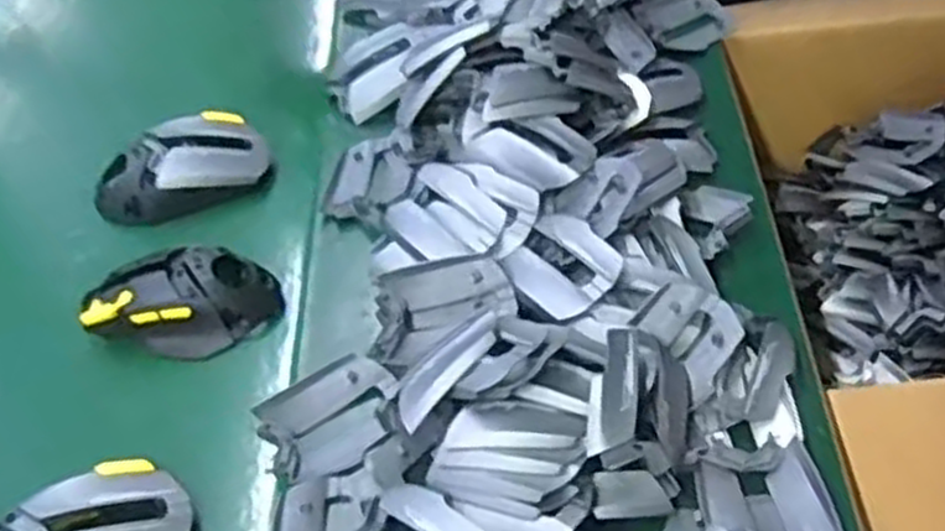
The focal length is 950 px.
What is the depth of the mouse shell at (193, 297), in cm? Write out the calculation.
Opposite edges: (90, 334), (273, 273)
Real span ≈ 11.9 cm
Span in pixels = √((273 - 90)² + (334 - 273)²) = 193 px
Distance = focal length · real span / span in pixels = 950 · 11.9 / 193 = 58.6 cm
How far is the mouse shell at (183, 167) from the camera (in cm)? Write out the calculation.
Opposite edges: (93, 201), (266, 141)
Real span ≈ 12.6 cm
Span in pixels = √((266 - 93)² + (201 - 141)²) = 183 px
Distance = focal length · real span / span in pixels = 950 · 12.6 / 183 = 65.4 cm
